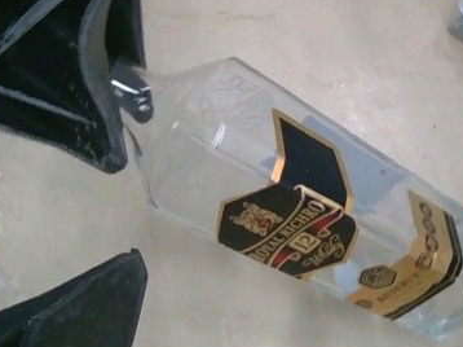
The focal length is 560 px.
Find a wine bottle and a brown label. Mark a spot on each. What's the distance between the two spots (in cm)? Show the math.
Wine bottle: at (261, 175), depth: about 23.5 cm
Brown label: at (398, 285), depth: about 28.0 cm
Gap across the image: about 8.7 cm
Depth gap = 28.0 - 23.5 = 4.5 cm
Total distance = sqrt(gap across the image^2 + depth gap^2) = sqrt(8.7^2 + 4.5^2) = 9.8 cm
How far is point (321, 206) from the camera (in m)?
0.245
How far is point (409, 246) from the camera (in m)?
0.264
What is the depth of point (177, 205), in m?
0.250
